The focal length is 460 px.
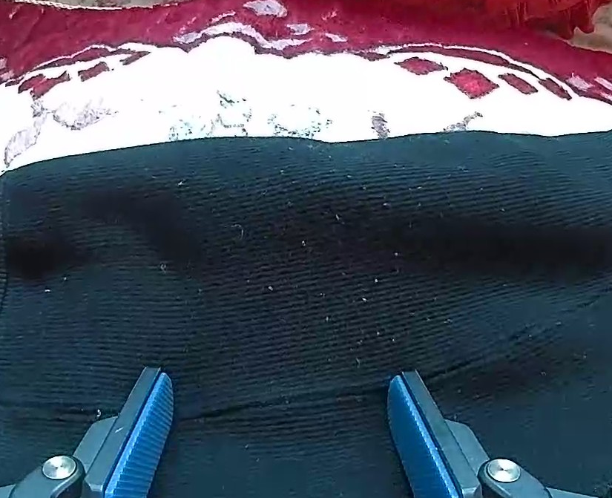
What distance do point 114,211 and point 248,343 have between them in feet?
0.197

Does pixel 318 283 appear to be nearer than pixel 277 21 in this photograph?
Yes

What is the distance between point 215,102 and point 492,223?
5.41 inches

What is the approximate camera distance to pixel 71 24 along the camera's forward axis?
1.079 feet

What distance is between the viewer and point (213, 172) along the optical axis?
0.448 feet

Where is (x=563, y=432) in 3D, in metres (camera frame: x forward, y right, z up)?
(0.100, 0.069, -0.047)

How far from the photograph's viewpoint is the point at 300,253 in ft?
0.420

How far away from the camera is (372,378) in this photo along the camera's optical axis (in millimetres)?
114

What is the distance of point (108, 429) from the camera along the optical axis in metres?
0.083

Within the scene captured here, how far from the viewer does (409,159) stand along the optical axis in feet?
0.457

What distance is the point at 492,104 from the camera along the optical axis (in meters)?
0.210

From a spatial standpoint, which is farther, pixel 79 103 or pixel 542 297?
pixel 79 103

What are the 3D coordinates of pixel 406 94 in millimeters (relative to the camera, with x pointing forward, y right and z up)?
(211, 50, 76)

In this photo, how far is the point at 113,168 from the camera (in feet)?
0.451

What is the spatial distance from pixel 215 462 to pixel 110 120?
0.176 m

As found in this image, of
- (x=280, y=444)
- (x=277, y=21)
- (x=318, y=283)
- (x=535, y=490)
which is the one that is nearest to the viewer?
(x=535, y=490)

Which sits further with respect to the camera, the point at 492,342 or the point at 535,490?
the point at 492,342

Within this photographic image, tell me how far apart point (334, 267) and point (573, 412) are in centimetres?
8.0

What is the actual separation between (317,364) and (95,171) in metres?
0.093

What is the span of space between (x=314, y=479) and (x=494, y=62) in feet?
0.819

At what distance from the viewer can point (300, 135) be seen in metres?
0.191

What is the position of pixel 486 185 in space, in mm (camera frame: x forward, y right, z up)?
(133, 56, 20)

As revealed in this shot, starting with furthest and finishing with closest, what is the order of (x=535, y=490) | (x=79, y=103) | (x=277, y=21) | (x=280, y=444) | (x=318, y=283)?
(x=277, y=21) > (x=79, y=103) > (x=318, y=283) > (x=280, y=444) > (x=535, y=490)
